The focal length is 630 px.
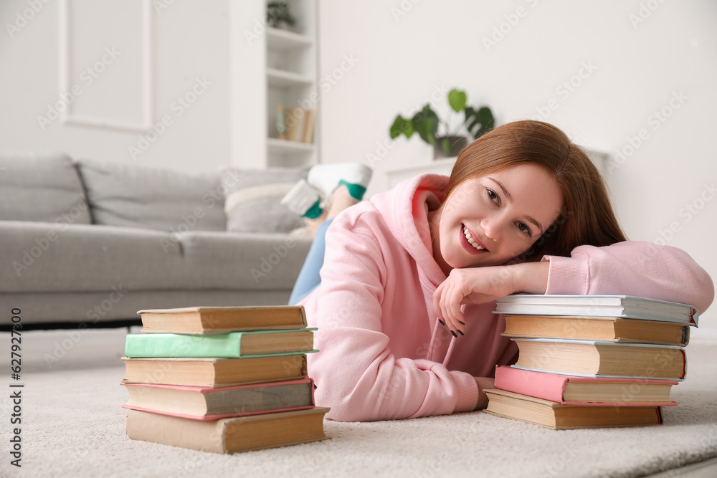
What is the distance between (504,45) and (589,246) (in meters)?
3.00

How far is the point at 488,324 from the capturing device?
1242 millimetres

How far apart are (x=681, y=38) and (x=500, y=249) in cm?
247

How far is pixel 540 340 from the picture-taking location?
1.01 m

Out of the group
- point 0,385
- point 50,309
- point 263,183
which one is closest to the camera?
point 0,385

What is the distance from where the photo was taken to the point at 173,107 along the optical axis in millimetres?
4477

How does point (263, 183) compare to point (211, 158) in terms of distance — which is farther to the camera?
point (211, 158)

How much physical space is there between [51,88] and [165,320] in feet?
11.9

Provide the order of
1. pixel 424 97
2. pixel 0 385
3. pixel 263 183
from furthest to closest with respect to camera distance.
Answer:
1. pixel 424 97
2. pixel 263 183
3. pixel 0 385

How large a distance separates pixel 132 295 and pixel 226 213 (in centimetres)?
97

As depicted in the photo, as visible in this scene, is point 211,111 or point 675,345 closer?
point 675,345

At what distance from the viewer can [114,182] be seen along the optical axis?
120 inches

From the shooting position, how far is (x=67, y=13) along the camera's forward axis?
13.0 ft

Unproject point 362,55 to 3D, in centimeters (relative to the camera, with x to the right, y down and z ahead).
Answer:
(3, -139, 474)

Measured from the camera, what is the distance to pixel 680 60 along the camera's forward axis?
9.82 ft

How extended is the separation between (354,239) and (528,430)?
0.44 meters

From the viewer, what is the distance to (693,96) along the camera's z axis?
294 centimetres

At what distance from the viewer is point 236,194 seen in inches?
125

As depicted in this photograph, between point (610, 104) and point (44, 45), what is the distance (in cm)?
337

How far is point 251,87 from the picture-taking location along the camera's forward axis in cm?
481

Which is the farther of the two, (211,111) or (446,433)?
(211,111)

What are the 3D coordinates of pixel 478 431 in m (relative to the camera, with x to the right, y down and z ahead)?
(0.18, 0.29, 0.94)

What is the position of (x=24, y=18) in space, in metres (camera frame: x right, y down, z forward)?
(-2.04, -1.35, 3.83)
